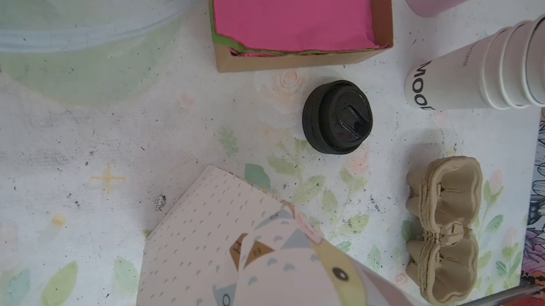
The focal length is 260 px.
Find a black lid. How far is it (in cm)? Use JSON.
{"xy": [336, 114], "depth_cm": 32.1}
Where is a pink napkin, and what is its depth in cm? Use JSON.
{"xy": [285, 5], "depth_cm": 27.8}
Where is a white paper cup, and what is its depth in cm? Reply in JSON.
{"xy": [517, 47], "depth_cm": 26.9}
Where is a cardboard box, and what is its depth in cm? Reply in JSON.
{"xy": [229, 62], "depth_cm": 27.4}
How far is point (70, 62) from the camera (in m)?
0.257
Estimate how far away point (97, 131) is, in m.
0.271
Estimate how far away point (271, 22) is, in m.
0.271
